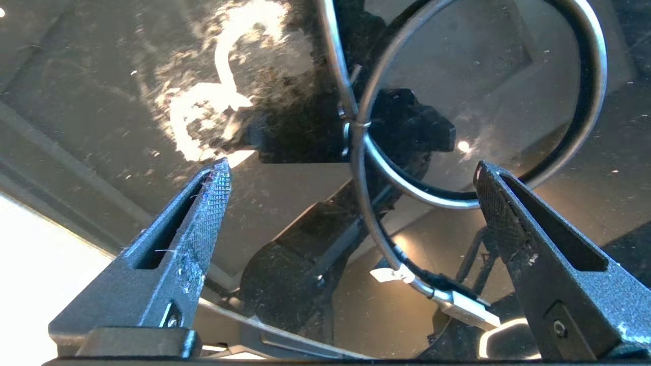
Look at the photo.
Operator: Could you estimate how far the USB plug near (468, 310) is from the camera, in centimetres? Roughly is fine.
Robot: I'd estimate 17 cm.
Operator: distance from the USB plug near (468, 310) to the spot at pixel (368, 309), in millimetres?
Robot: 53 mm or so.
